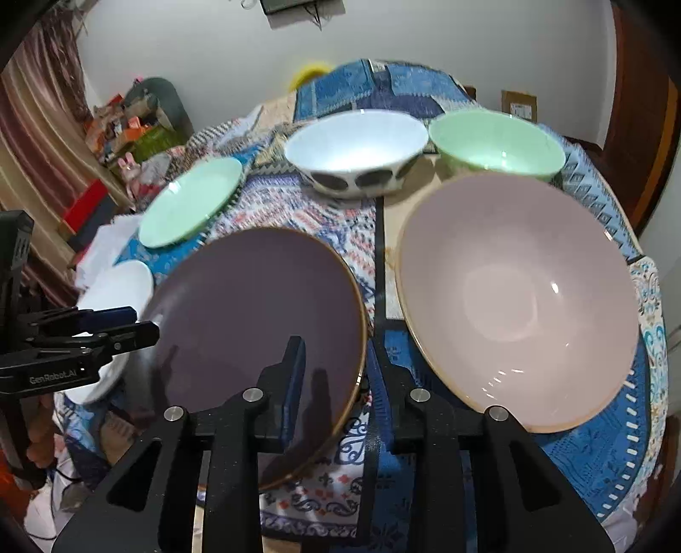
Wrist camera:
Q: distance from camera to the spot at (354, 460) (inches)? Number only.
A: 4.2
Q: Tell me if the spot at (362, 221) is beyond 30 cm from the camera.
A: nope
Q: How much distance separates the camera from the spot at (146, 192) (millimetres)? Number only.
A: 822
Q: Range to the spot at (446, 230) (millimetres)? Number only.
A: 150
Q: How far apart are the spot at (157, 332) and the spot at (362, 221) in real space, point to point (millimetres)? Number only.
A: 181
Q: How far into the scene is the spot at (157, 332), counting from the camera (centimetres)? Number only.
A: 16.2
